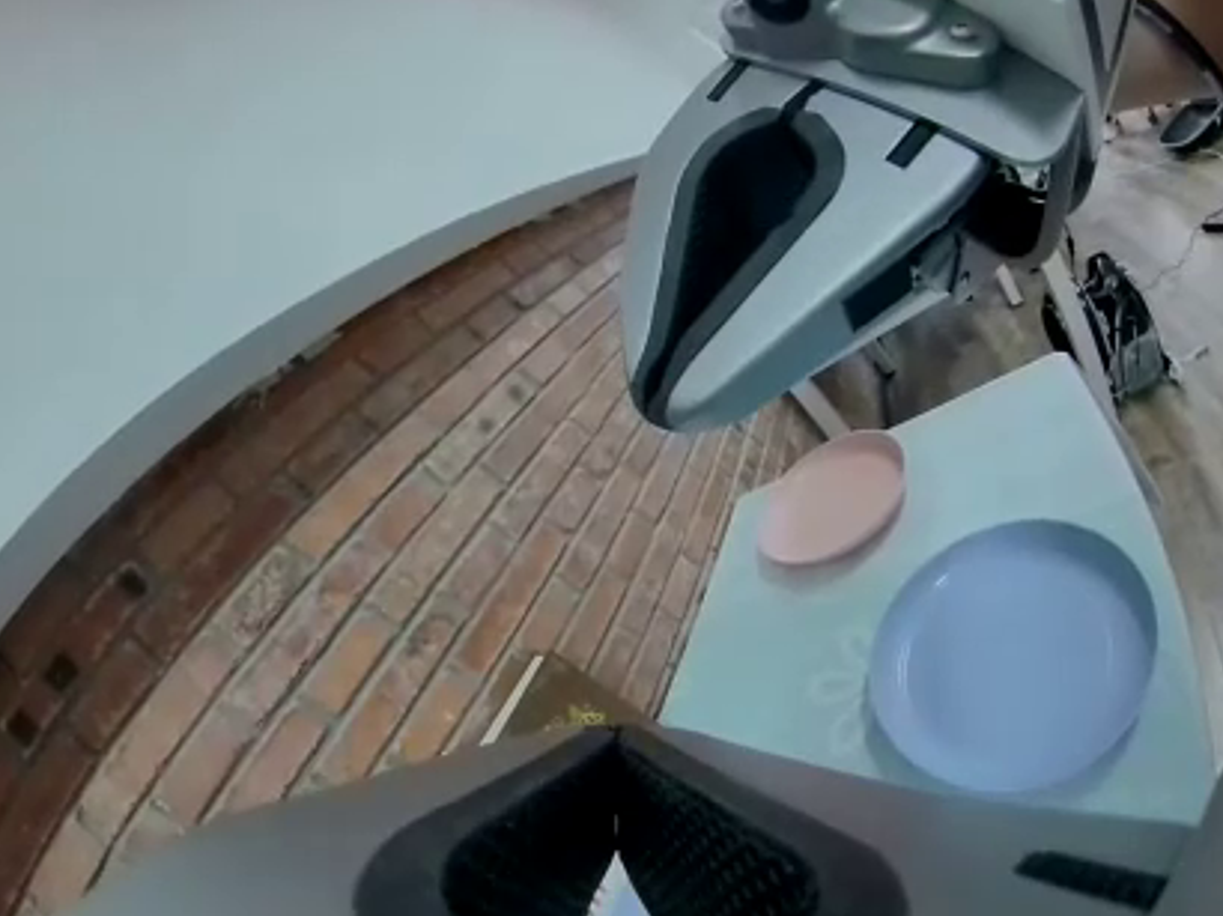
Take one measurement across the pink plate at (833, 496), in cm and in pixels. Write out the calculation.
Actual size ≈ 25.8 cm
Opposite edges: (759, 538), (906, 464)
Size in pixels = √((906 - 759)² + (538 - 464)²) = 165 px
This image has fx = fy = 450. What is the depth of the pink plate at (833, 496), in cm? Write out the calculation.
Distance = focal length × actual size / size in pixels = 450 × 25.8 / 165 = 70.4 cm
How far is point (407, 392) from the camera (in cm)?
61.6
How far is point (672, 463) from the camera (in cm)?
90.0
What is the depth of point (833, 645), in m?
0.51
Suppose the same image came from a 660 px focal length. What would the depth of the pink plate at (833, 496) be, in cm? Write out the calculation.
Distance = focal length × actual size / size in pixels = 660 × 25.8 / 165 = 103.2 cm
